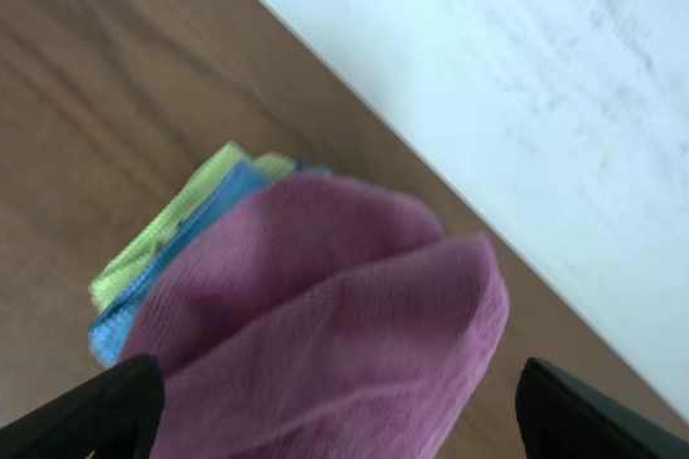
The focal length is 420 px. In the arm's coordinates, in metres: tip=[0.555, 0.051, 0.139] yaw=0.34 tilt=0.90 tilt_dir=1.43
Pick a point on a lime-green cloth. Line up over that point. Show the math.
Lime-green cloth: at (124, 268)
Where the gripper would land: (241, 370)
Gap right in the image ~ -0.040 m
Gap up in the image ~ 0.044 m
Image right, in the arm's axes = (cos(yaw), sin(yaw)) = (cos(0.34), sin(0.34)) = (0.943, 0.333)
Image up, in the arm's axes = (-sin(yaw), cos(yaw)) = (-0.333, 0.943)
Move = gap right * image right + gap up * image up = -0.040 * (0.943, 0.333) + 0.044 * (-0.333, 0.943) = (-0.052, 0.028) m
Target = tip + move = (0.555, 0.051) + (-0.052, 0.028) = (0.503, 0.079) m
Distance to move = sqrt((-0.052)**2 + 0.028**2) = 0.059 m
Lined up before the move (within 0.02 m)? 0.059 >= 0.02, so no
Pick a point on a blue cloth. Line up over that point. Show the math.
Blue cloth: at (246, 180)
Where the gripper would land: (241, 370)
Gap right in the image ~ 0.003 m
Gap up in the image ~ 0.085 m
Image right, in the arm's axes = (cos(yaw), sin(yaw)) = (cos(0.34), sin(0.34)) = (0.943, 0.333)
Image up, in the arm's axes = (-sin(yaw), cos(yaw)) = (-0.333, 0.943)
Move = gap right * image right + gap up * image up = 0.003 * (0.943, 0.333) + 0.085 * (-0.333, 0.943) = (-0.025, 0.081) m
Target = tip + move = (0.555, 0.051) + (-0.025, 0.081) = (0.530, 0.132) m
Distance to move = sqrt((-0.025)**2 + 0.081**2) = 0.085 m
Lined up before the move (within 0.02 m)? 0.085 >= 0.02, so no
